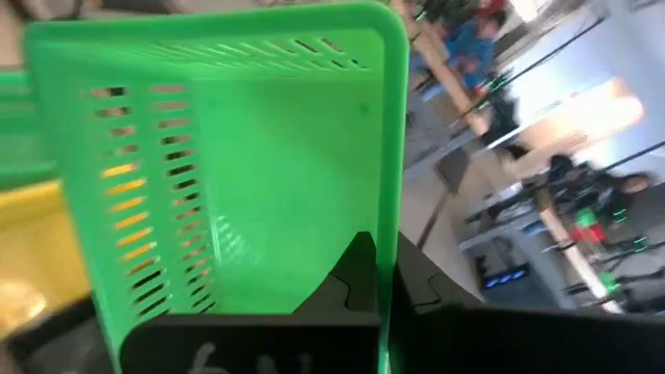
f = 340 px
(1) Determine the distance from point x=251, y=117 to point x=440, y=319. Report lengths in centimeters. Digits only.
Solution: 12.4
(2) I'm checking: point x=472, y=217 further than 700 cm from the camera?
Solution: No.
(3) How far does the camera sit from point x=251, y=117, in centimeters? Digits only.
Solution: 15.2
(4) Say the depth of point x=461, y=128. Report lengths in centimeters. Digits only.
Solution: 285.8
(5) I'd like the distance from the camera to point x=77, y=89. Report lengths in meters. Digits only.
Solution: 0.113
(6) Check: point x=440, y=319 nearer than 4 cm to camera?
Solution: No.
